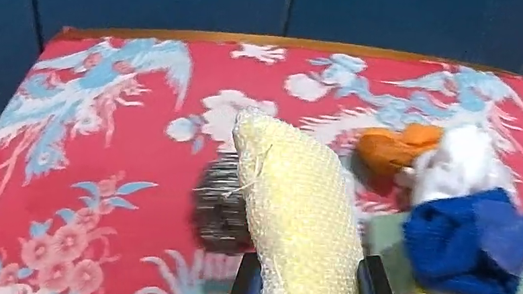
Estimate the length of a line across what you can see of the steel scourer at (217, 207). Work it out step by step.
Actual size ≈ 5.4 cm
Opposite edges: (210, 162), (226, 255)
Size in pixels = √((226 - 210)² + (255 - 162)²) = 94 px
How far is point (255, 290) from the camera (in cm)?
10.2
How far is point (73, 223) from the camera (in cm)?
21.7
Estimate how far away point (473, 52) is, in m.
0.903
